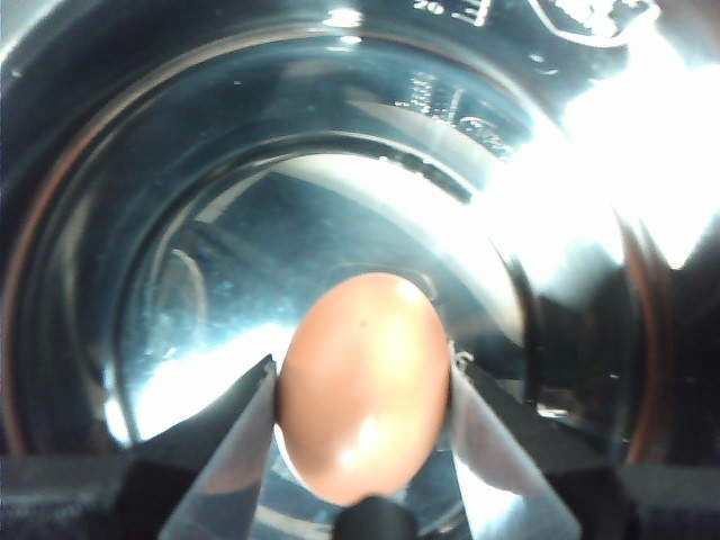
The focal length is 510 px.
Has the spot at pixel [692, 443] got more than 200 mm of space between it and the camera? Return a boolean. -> False
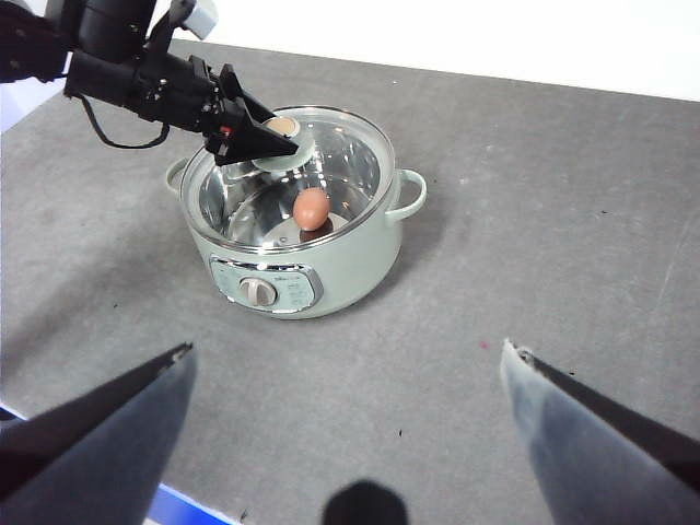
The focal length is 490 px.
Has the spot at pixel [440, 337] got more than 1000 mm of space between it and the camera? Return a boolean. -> False
